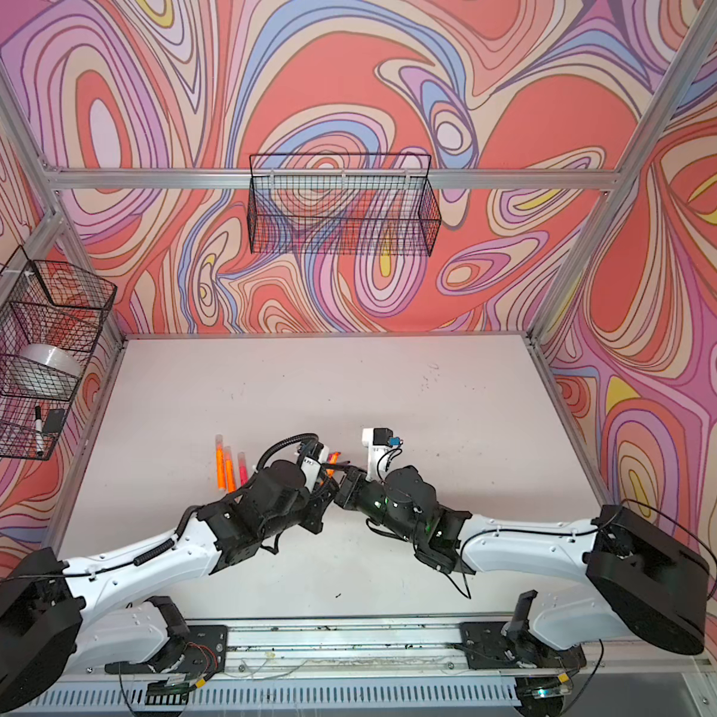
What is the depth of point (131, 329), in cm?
125.0
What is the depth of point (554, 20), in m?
0.756
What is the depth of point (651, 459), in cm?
86.3
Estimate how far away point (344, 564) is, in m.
0.852
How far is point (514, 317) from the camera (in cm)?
126.7
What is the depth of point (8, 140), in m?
0.829
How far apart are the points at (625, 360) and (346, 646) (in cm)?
80.9
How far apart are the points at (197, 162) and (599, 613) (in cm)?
101.7
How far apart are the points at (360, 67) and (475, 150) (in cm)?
29.4
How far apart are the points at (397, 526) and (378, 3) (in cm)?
87.3
